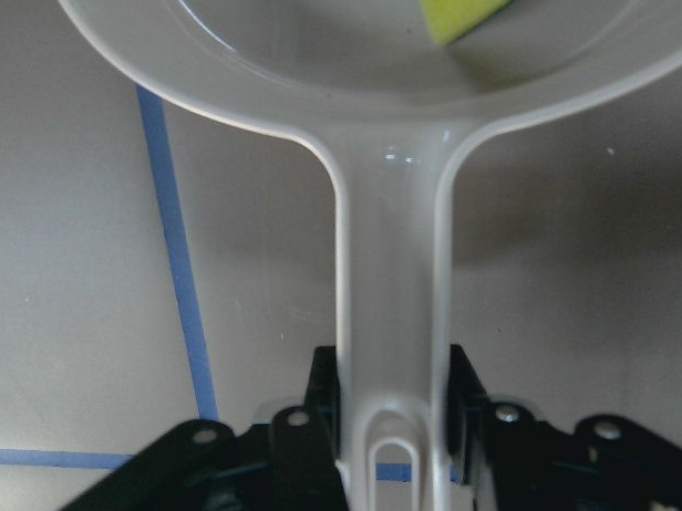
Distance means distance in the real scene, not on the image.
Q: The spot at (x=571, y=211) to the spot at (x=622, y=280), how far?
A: 0.035 metres
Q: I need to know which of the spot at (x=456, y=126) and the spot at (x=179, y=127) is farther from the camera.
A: the spot at (x=179, y=127)
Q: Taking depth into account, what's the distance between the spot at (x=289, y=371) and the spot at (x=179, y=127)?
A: 0.116 metres
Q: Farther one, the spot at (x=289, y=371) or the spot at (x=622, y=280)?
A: the spot at (x=289, y=371)
